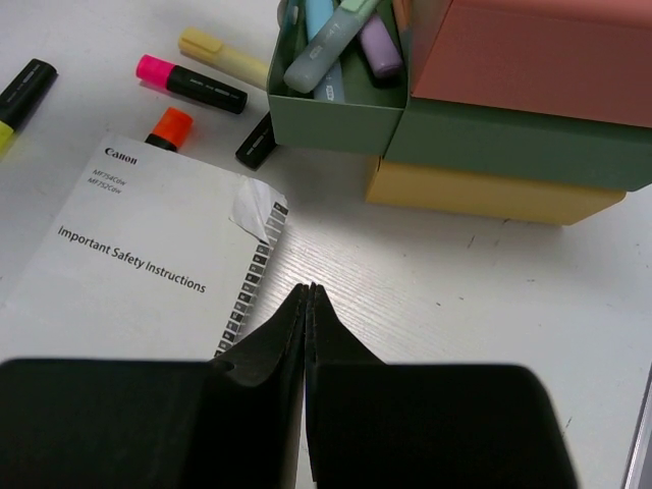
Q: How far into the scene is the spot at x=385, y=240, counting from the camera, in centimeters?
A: 36.0 cm.
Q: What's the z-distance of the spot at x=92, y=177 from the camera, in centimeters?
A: 33.5 cm.
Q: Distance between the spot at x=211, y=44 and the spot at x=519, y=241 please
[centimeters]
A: 35.1 cm.
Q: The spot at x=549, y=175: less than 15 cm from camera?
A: No.
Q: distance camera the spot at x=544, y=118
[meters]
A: 0.234 m.
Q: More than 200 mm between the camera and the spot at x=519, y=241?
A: Yes.
